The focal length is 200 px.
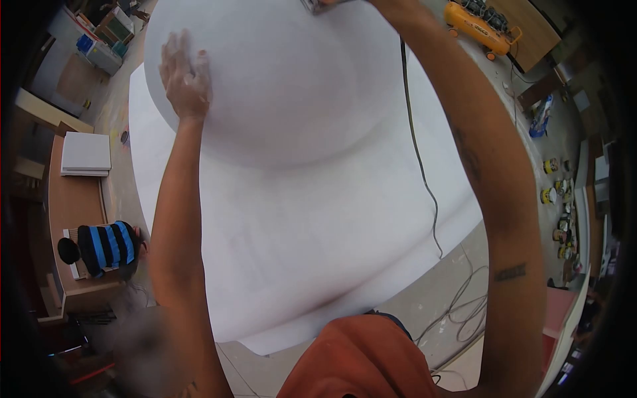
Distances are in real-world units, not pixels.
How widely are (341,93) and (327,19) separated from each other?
0.145 metres

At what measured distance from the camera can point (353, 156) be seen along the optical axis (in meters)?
0.521

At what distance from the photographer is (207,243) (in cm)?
50.7

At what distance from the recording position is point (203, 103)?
0.279 meters

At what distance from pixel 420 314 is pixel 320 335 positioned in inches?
55.15

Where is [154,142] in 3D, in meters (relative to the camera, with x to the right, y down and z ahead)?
(-0.699, -0.210, 0.660)

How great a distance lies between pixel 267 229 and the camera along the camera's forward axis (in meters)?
0.531

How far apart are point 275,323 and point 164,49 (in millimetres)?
795

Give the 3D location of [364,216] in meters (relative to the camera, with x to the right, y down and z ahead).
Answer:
(0.139, 0.074, 0.563)

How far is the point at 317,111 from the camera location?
38.6cm

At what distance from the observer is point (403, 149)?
1.747 ft

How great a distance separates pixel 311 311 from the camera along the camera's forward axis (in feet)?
1.985

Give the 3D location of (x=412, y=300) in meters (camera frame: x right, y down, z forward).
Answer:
(0.731, 0.831, 1.247)

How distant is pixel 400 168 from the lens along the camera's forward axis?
1.785 feet

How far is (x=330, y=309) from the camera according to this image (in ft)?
2.052
